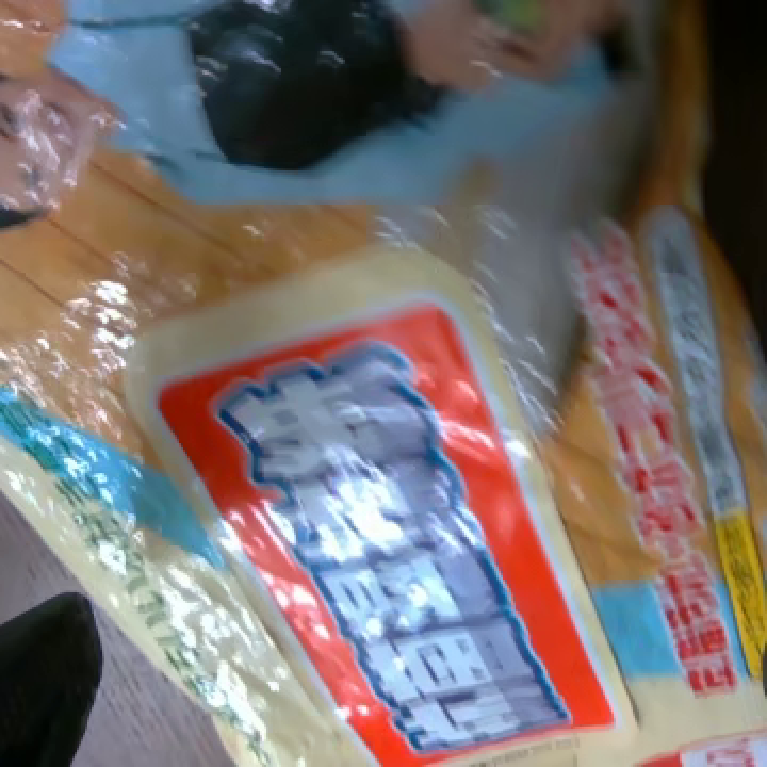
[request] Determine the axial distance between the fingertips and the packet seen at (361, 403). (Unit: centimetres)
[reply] 1.2 centimetres
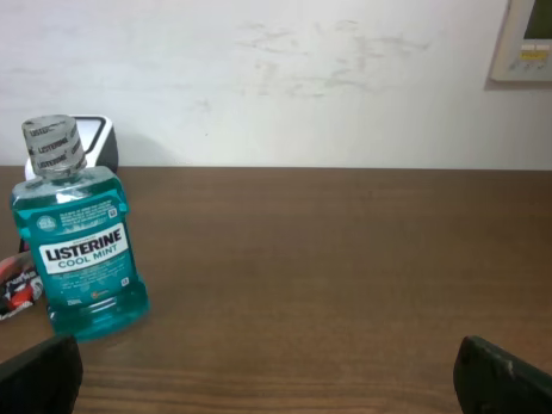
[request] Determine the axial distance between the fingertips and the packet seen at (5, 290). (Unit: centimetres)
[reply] 19.8 centimetres
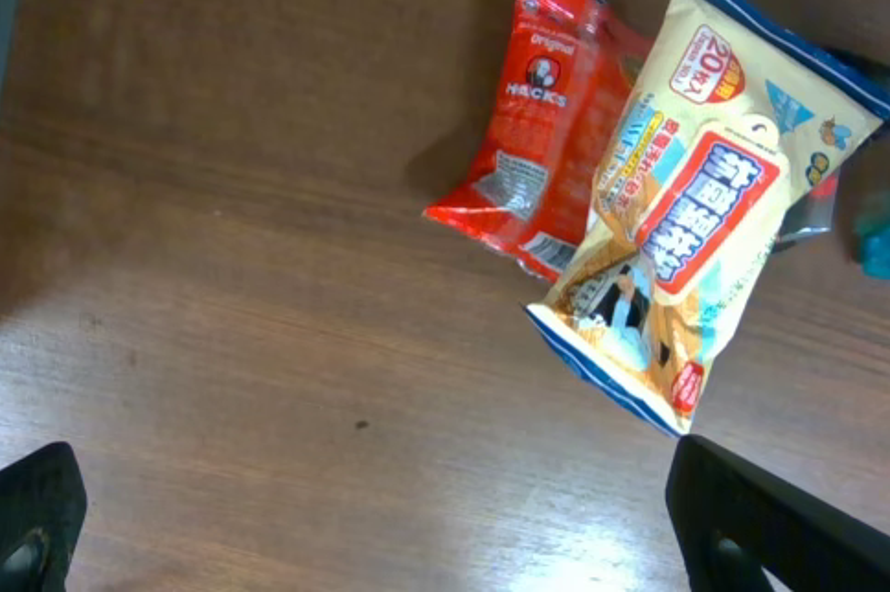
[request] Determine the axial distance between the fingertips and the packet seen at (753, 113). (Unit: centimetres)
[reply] 23.4 centimetres
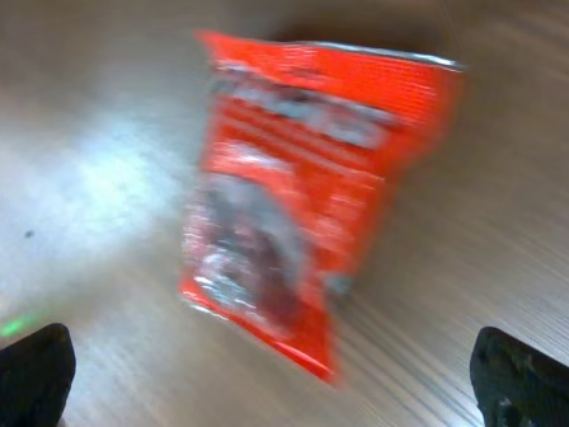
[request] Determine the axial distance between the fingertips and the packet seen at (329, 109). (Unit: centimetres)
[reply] 10.8 centimetres
